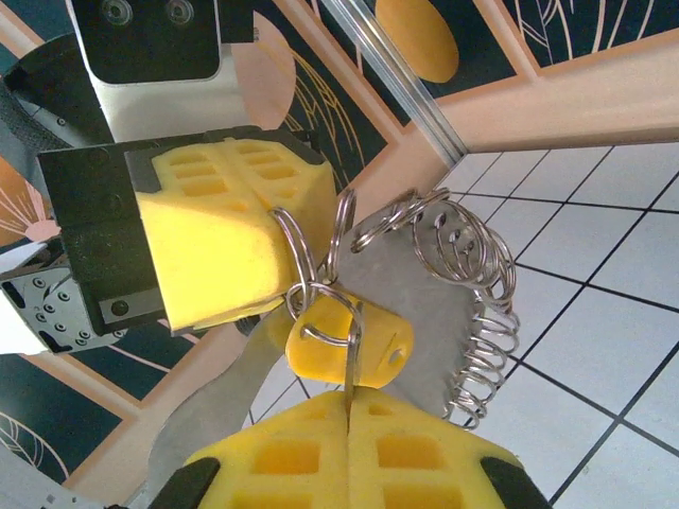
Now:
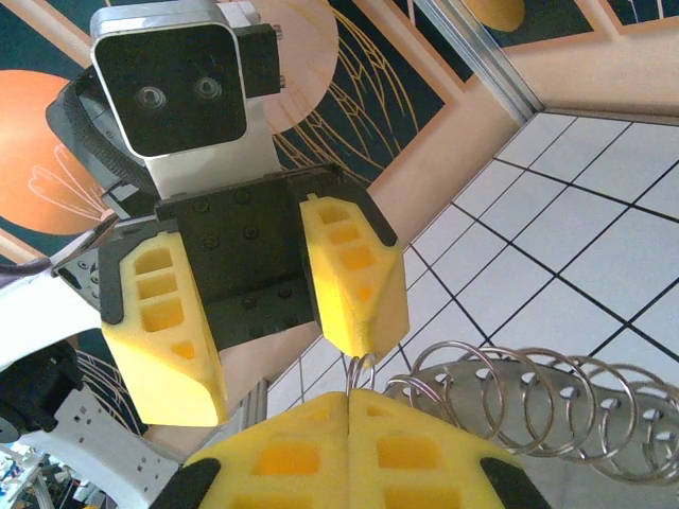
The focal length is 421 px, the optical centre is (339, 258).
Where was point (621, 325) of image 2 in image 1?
[579, 285]
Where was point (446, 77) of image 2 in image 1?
[388, 121]
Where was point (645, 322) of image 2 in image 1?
[599, 279]
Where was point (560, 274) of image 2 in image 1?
[515, 261]
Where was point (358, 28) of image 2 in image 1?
[314, 70]
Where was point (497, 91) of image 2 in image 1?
[430, 137]
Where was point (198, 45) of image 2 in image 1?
moved
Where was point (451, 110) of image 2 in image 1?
[392, 150]
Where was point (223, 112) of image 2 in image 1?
moved
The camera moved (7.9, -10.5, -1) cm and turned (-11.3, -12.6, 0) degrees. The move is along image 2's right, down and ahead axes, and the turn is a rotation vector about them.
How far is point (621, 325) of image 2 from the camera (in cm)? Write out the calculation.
In image 1: (579, 285)
Lens distortion: small
Without the rotation = (579, 285) rotated by (11.3, 12.6, 0) degrees = (725, 199)
Parallax in y = 199 - 325 = -126 px
Pixels from centre = 199 - 258 = -59 px
Depth = (focal length * move down - pixels from centre * move ahead) / parallax = (421 * (-10.5) - (-59) * (-1)) / (-126) = (-4420.5 - 59) / (-126) = -4479.5 / (-126) = 35.6 cm
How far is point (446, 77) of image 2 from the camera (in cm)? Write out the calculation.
In image 1: (388, 121)
Lens distortion: small
Without the rotation = (388, 121) rotated by (11.3, 12.6, 0) degrees = (496, 10)
Parallax in y = 10 - 77 = -67 px
Pixels from centre = 10 - 258 = -248 px
Depth = (focal length * move down - pixels from centre * move ahead) / parallax = (421 * (-10.5) - (-248) * (-1)) / (-67) = (-4420.5 - 248) / (-67) = -4668.5 / (-67) = 69.7 cm
